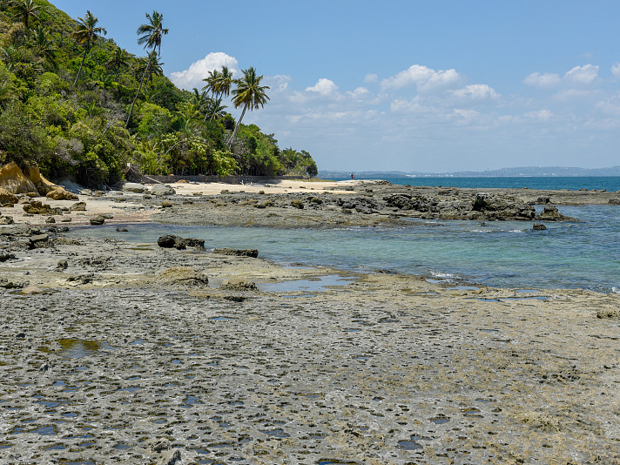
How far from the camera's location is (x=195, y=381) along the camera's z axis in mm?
5348

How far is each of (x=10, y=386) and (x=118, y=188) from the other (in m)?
44.0

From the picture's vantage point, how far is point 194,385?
17.2 feet

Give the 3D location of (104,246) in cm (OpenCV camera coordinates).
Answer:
(-624, 44, 1652)

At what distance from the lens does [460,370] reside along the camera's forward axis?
5.96 meters

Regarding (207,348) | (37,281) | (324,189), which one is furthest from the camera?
(324,189)

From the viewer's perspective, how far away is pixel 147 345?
6.52 meters

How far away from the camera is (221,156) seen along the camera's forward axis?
66246 mm

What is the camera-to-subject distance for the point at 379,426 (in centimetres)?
452

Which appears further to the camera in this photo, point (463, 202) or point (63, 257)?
point (463, 202)

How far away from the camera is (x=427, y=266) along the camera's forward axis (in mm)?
15819

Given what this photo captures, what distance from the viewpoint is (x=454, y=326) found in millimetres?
7967

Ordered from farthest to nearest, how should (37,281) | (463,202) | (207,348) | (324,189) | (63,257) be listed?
(324,189) → (463,202) → (63,257) → (37,281) → (207,348)

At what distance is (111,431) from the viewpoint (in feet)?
13.8

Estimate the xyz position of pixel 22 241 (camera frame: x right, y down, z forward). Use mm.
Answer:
(-8332, 265, 15783)

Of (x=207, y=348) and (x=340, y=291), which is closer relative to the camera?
(x=207, y=348)

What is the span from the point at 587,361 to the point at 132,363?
5167 mm

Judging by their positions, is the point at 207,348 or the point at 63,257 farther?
the point at 63,257

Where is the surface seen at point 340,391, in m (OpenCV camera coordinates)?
(0.30, 1.53, 5.26)

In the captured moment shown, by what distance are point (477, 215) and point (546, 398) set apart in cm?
3049

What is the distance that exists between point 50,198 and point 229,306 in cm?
2766

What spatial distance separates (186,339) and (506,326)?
4.59 metres

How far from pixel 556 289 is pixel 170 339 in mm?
8911
